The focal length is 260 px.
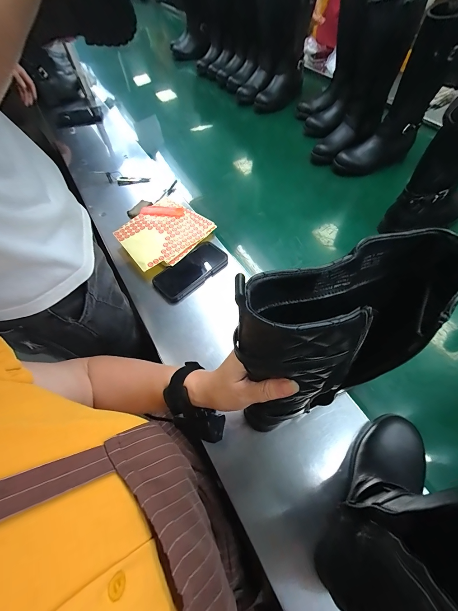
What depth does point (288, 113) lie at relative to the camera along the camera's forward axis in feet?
3.49

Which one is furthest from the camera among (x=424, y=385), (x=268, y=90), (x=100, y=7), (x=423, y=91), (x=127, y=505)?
(x=268, y=90)

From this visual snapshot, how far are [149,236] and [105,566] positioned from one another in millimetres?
562

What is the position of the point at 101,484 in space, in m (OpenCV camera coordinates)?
(-0.095, 0.133, 0.192)

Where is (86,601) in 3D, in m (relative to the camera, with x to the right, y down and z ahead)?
(-0.082, 0.170, 0.149)

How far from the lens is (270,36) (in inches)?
37.93

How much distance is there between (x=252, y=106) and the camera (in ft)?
3.45

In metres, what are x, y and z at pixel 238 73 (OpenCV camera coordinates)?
(0.041, -1.018, 1.134)

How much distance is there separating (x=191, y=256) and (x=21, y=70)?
0.85 meters

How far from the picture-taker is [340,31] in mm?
804

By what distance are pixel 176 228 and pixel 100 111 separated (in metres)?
0.79

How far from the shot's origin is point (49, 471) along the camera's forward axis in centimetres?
18.1

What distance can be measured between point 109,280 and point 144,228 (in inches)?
7.87

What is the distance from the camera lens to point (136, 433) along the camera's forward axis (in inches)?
9.65

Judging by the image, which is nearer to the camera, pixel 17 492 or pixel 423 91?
pixel 17 492

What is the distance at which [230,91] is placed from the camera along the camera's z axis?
1135 mm

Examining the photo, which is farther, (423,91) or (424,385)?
(423,91)

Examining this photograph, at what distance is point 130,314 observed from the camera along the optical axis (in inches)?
21.02

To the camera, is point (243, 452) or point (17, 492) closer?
point (17, 492)

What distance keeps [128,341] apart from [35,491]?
349 millimetres

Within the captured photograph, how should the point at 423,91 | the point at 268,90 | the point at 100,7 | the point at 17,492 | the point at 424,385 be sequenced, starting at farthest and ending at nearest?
the point at 268,90 → the point at 423,91 → the point at 424,385 → the point at 100,7 → the point at 17,492

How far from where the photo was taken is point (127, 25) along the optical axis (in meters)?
0.35

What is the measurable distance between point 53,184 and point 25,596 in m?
0.42
